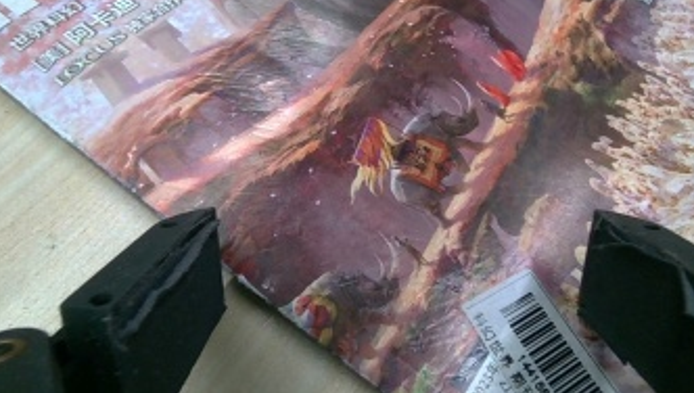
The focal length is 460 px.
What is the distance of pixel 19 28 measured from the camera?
128 millimetres

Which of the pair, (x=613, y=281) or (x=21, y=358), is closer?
(x=21, y=358)

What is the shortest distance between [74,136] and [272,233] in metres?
0.056

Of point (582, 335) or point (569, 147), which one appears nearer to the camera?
point (582, 335)

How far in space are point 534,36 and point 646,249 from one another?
0.278 ft

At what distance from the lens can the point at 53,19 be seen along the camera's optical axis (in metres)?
0.130

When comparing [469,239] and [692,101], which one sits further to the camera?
[692,101]

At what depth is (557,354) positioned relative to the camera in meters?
0.095

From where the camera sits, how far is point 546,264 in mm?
104

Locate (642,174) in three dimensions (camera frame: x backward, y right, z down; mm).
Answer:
(-116, 78, -6)

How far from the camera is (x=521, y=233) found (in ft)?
0.352

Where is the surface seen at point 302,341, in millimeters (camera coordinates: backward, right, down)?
(-99, -10, 32)

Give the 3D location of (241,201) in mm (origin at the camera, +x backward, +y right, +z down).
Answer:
(-108, -25, 1)

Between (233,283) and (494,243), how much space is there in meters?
0.062

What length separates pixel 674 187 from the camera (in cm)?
11.5

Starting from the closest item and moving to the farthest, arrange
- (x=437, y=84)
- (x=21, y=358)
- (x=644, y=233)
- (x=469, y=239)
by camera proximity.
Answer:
(x=21, y=358), (x=644, y=233), (x=469, y=239), (x=437, y=84)

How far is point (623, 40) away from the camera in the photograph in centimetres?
13.8

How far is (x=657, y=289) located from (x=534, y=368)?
0.108ft

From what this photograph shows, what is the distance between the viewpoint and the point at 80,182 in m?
0.115

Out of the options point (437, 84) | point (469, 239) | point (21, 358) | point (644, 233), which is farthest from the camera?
point (437, 84)

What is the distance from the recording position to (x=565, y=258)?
10.5 cm

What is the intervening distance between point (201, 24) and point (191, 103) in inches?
1.09

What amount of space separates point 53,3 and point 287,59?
69 mm
